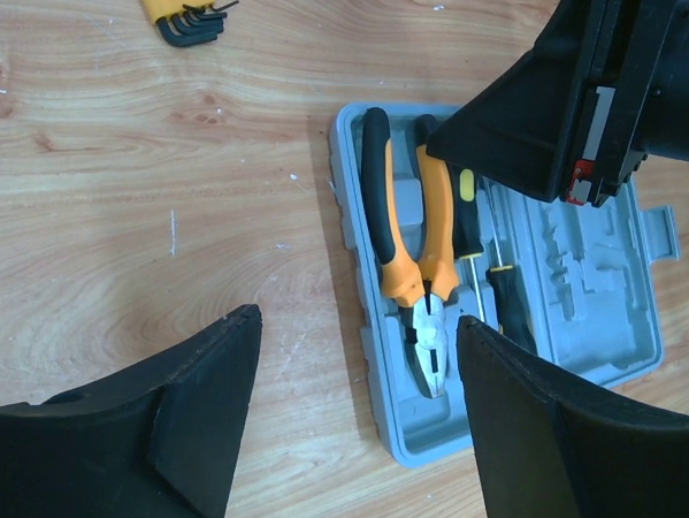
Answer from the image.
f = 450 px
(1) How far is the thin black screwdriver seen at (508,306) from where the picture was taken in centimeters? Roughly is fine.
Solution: 28 cm
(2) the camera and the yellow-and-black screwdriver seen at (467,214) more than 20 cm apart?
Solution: yes
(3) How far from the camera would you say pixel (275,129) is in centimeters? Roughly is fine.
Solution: 25 cm
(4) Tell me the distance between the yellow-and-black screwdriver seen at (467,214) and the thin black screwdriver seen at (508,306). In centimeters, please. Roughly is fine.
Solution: 6 cm
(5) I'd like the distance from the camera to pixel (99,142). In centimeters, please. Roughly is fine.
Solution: 21 cm
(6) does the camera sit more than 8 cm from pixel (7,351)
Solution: yes
